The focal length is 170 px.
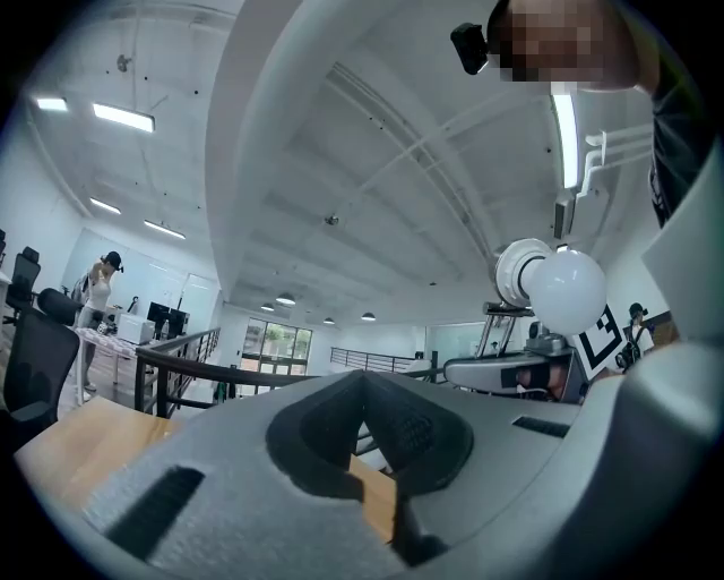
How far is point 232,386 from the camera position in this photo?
5.65m

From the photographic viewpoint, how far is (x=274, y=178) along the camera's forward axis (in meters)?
2.46

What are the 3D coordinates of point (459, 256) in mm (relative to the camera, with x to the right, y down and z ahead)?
(2512, -839, 4082)

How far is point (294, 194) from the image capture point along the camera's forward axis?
9.334 ft

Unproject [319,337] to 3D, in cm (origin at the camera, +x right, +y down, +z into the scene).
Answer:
(-208.6, 229.5, 779.5)

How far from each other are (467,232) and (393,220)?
1.48 m

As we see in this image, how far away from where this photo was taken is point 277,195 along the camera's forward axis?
2866mm

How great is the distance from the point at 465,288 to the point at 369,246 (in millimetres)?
3859

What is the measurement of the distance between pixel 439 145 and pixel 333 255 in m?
3.79

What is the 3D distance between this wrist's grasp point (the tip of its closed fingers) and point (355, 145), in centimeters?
265.0

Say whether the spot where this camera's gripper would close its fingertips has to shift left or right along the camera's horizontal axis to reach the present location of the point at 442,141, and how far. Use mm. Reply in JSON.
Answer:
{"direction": "right", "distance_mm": 926}

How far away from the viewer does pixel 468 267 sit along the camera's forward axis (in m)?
4.52

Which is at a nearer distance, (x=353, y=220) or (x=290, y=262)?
(x=353, y=220)

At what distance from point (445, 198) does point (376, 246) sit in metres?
2.18

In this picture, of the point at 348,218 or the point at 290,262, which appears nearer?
the point at 348,218

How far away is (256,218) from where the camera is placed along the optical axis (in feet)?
10.94

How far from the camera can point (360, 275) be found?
595.1 centimetres

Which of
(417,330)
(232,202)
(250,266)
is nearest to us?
(232,202)

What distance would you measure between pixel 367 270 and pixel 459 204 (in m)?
3.50

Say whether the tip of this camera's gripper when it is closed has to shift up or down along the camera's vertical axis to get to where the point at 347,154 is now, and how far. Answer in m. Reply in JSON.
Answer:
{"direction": "up", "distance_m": 1.932}

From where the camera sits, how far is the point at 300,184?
103.07 inches

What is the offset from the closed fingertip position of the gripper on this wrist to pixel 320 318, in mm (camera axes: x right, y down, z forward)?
(-2051, 1389, 7824)

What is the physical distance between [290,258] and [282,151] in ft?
11.40

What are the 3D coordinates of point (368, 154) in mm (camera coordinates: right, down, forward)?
(64, -1853, 2006)

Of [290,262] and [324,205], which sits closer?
[324,205]

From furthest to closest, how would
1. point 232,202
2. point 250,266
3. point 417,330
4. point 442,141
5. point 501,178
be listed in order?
point 417,330 > point 250,266 > point 501,178 > point 442,141 > point 232,202

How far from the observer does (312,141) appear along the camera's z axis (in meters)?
1.84
